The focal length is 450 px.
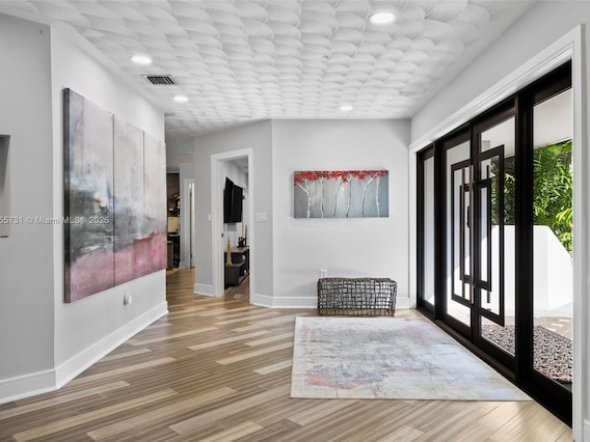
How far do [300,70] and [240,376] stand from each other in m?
2.73

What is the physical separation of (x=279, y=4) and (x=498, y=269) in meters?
2.61

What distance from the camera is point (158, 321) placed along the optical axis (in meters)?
5.36

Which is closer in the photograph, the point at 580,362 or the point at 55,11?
the point at 580,362

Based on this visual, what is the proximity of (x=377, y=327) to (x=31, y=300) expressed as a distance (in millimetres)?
3344

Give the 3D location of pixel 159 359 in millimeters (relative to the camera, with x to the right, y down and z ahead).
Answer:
(-1159, 1188, 3898)

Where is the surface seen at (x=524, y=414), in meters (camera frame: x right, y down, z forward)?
(1.40, 1.19, 2.72)

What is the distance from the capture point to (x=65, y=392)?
316 centimetres

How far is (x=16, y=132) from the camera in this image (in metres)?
3.10

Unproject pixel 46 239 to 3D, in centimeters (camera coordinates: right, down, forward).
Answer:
(-176, 13, 324)

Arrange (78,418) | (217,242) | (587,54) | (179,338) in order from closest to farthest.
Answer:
(587,54), (78,418), (179,338), (217,242)

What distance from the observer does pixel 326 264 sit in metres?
6.18

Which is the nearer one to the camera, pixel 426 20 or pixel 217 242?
pixel 426 20

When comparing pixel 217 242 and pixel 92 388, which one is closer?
pixel 92 388

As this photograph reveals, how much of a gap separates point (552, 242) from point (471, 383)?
1153 mm

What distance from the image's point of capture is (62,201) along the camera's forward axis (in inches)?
134

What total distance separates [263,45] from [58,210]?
6.55 feet

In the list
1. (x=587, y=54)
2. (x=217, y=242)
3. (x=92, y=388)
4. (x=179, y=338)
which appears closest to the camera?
(x=587, y=54)

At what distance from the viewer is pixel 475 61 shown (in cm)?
380

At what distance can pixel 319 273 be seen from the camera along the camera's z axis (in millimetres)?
6180

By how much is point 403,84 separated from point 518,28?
1633 mm

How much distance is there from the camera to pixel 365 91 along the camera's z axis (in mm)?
4877

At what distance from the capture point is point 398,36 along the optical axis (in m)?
3.44
